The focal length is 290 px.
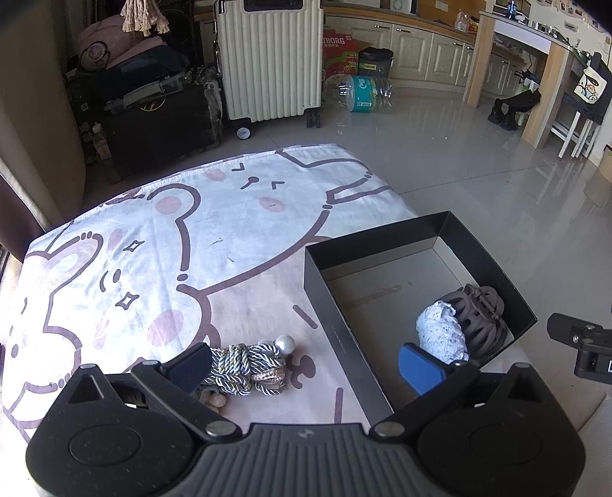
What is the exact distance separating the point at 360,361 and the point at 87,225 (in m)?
0.494

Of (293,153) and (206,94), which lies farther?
(206,94)

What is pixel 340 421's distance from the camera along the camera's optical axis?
0.239m

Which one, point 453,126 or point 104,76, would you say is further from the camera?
point 453,126

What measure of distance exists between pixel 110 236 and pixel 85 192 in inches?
24.15

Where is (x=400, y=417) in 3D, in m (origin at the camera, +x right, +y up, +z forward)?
(0.024, -0.035, 0.063)

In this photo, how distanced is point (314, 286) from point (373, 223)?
173 mm

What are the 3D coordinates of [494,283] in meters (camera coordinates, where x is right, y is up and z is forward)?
(0.216, -0.004, 0.276)

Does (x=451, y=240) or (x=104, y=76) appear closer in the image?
(x=451, y=240)

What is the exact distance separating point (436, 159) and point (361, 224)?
701 millimetres

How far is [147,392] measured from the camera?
7.2 cm

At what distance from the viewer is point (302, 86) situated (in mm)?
827

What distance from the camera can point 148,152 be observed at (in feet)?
2.392

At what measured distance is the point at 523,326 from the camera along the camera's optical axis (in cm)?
24.1

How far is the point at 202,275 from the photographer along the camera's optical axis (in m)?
0.337

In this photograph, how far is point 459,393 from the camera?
0.235 feet

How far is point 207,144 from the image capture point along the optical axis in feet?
2.718

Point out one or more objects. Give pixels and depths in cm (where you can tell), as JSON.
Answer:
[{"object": "pearl", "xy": [285, 345], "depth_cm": 25.3}, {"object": "black open box", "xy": [485, 256], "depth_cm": 28.0}, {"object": "white suitcase", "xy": [271, 57], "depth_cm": 71.3}, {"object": "wooden table leg", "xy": [543, 103]}, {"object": "cartoon-print cloth", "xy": [153, 237], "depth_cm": 37.9}]
